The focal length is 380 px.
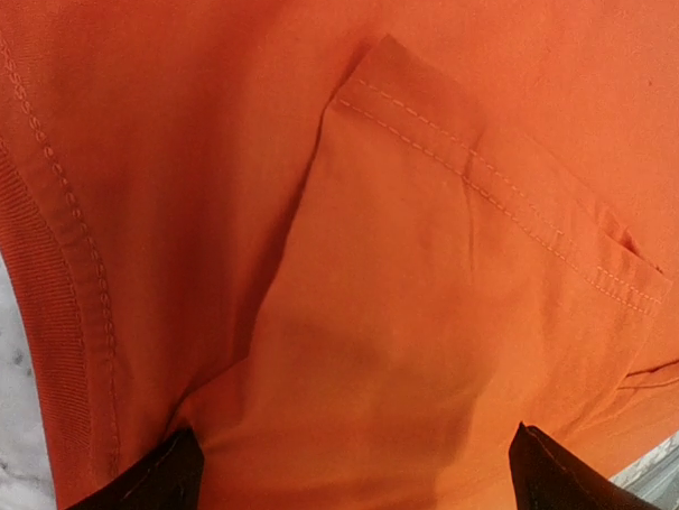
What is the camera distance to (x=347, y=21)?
0.075 m

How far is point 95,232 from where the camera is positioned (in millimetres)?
72

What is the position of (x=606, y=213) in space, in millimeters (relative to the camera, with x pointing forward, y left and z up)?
(113, -97, 15)

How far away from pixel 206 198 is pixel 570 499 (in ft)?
0.334

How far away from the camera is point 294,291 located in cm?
8.8

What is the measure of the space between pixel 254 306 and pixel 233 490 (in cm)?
6.3

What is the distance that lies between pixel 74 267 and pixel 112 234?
0.012 m

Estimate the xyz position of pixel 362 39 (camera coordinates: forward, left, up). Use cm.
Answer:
(7.7, -0.5, 4.9)

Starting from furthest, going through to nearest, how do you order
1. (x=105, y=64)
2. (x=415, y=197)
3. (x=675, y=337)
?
(x=675, y=337) → (x=415, y=197) → (x=105, y=64)

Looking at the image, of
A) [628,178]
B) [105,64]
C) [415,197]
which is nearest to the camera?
[105,64]

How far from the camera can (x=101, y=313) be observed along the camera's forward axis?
0.247 feet

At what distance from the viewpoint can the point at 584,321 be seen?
0.118 meters

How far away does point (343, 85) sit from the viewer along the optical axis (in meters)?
0.079

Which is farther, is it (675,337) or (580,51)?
(675,337)

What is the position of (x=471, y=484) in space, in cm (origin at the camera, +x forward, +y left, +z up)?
(12.7, -5.3, -9.3)

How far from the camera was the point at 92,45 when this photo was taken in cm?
6.0

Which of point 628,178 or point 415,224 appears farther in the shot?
point 628,178

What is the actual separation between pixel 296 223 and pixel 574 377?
0.124 m

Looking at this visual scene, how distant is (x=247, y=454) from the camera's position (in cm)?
9.6

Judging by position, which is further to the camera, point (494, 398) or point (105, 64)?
point (494, 398)

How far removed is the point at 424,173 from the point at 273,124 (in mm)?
38

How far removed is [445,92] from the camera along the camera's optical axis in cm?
8.6
